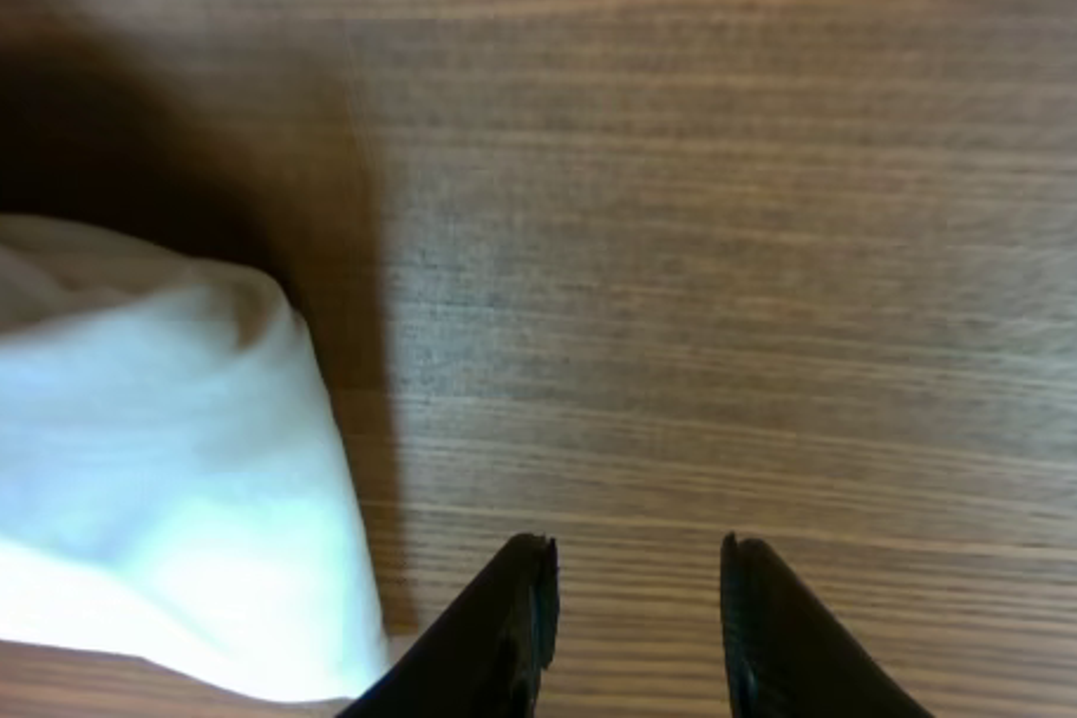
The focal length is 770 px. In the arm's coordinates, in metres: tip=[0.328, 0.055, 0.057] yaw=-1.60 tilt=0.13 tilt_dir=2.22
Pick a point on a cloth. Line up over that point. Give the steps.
Cloth: at (128, 518)
Where the gripper would land: (673, 297)
Offset right in the image ≈ -0.104 m
Offset up in the image ≈ -0.035 m
Image right, in the arm's axes = (cos(yaw), sin(yaw)) = (cos(-1.60), sin(-1.60)) = (-0.029, -1.000)
Image up, in the arm's axes = (-sin(yaw), cos(yaw)) = (1.000, -0.029)
Move = offset right × image right + offset up × image up = -0.104 × (-0.029, -1.000) + (-0.035) × (1.000, -0.029) = (-0.032, 0.105) m
New position = tip + move = (0.328, 0.055) + (-0.032, 0.105) = (0.296, 0.160) m
Distance to move = √((-0.032)² + 0.105²) = 0.110 m
Lined up before moving (within 0.02 m)? 0.110 ≥ 0.02, so no
